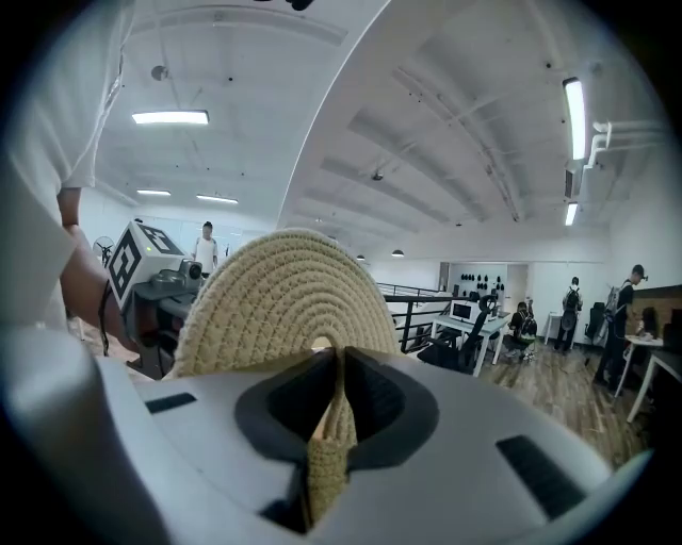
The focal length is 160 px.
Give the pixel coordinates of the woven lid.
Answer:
(285, 302)

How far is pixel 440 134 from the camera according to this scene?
1.859m

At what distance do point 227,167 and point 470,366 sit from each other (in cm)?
591.9

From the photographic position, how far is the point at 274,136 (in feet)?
7.867

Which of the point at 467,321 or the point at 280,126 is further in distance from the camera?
the point at 280,126

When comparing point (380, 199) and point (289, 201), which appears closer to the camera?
point (289, 201)

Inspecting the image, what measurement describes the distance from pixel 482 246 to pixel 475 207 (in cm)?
164.7

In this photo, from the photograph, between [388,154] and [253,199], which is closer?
[388,154]

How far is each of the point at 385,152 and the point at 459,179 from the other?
181.5 centimetres

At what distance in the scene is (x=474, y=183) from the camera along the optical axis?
277.1 centimetres

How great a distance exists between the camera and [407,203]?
4337 millimetres

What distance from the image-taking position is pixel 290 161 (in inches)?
124.91

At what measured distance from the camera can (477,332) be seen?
46.59 inches

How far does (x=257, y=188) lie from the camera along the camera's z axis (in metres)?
4.390

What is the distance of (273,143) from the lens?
2.569 metres

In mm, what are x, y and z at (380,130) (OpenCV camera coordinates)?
(665, -2279, 2108)

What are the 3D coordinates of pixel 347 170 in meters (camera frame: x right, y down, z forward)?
(0.177, -2.310, 3.426)

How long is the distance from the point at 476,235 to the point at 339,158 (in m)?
5.294
